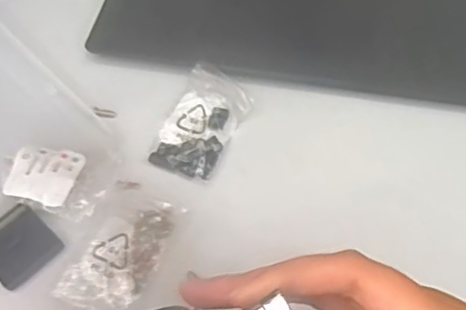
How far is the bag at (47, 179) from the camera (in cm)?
32.0
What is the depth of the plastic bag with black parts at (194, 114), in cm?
34.0
